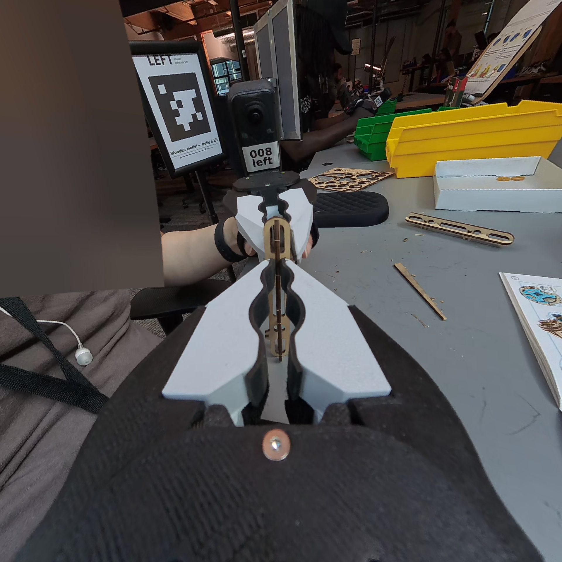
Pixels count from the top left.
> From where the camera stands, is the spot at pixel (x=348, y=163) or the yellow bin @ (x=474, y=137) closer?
The yellow bin @ (x=474, y=137).
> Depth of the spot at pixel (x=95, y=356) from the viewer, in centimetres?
24.9 centimetres.
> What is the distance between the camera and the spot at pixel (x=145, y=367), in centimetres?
7.1 centimetres.
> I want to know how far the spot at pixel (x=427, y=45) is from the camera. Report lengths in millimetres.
4934 millimetres.
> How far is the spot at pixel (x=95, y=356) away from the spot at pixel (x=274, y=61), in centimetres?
85.9 centimetres.
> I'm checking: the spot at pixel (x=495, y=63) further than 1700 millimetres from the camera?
No.
